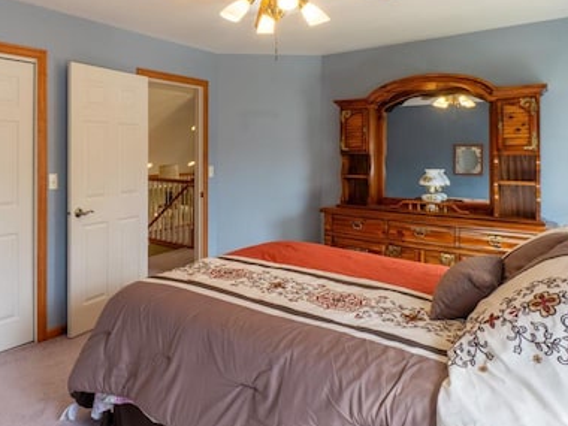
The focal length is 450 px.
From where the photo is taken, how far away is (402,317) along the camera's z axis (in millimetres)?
1730

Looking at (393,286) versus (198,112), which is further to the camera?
(198,112)

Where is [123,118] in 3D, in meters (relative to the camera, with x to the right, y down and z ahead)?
(-1.24, -0.73, 3.29)

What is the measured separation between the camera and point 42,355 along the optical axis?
282 cm

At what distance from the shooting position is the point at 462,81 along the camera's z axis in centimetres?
369

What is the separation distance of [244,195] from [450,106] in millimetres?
1987

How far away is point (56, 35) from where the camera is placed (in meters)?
2.89

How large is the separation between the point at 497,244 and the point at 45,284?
323 centimetres

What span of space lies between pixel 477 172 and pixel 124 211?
2.83 meters

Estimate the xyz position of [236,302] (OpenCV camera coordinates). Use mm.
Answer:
(-193, 348, 1788)

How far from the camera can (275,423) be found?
1.44m

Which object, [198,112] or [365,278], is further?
[198,112]

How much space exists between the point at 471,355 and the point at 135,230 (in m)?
2.81

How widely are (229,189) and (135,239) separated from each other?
4.09 feet

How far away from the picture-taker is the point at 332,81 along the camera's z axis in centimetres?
446

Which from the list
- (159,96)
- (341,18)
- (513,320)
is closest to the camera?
(513,320)

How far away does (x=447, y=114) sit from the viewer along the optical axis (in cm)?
396

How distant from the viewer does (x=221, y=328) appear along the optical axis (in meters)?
1.63

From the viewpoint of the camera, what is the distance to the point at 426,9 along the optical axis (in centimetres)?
319

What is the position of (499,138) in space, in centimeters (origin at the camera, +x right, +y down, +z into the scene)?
(157, -57, 364)

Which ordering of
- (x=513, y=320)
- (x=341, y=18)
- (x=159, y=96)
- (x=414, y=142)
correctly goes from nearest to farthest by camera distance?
(x=513, y=320) → (x=341, y=18) → (x=414, y=142) → (x=159, y=96)

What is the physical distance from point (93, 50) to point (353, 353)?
2.88m

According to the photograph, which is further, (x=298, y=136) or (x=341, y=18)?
(x=298, y=136)
